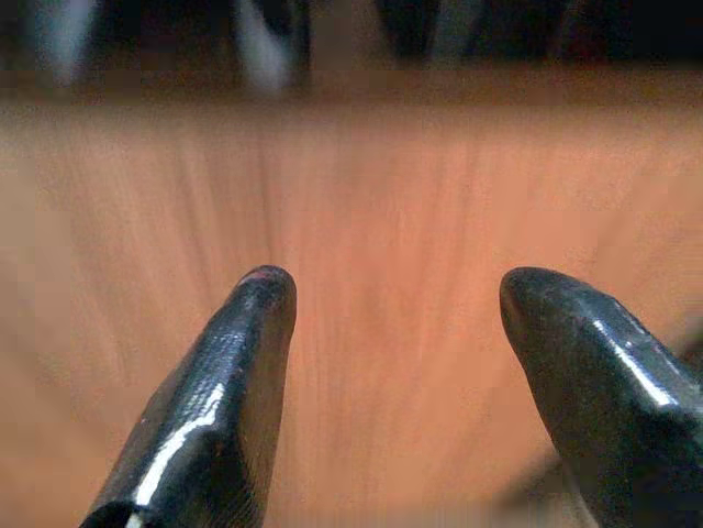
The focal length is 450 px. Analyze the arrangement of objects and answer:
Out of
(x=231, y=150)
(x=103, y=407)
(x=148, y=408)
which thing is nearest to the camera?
(x=148, y=408)

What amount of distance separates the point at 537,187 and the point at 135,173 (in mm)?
193

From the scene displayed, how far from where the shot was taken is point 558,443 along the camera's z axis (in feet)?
0.258

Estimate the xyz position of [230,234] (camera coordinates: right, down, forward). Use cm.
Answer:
(-6.5, -1.1, 23.1)

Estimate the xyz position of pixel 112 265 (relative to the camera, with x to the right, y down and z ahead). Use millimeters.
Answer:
(-136, 5, 245)

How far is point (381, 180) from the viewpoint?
0.211 meters

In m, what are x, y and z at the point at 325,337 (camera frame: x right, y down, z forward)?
(-0.020, 0.057, 0.310)

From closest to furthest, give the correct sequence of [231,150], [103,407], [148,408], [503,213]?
1. [148,408]
2. [231,150]
3. [503,213]
4. [103,407]

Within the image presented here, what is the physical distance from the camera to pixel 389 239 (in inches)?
9.50

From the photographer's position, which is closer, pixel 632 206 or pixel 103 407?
pixel 632 206

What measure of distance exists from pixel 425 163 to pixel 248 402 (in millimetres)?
164

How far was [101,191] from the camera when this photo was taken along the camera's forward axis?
207mm

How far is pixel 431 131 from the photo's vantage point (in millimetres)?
191

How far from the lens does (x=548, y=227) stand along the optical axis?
24.2 centimetres

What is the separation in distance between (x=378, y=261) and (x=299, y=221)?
0.178 ft

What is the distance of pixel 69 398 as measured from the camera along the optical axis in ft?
1.190

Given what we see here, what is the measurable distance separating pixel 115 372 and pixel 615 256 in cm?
35.8

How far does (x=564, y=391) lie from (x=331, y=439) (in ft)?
1.395

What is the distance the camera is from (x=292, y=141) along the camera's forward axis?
191 mm

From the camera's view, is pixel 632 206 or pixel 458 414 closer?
pixel 632 206

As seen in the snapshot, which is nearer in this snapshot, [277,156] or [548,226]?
[277,156]

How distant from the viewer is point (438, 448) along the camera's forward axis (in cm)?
50.5

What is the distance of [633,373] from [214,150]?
0.580 feet
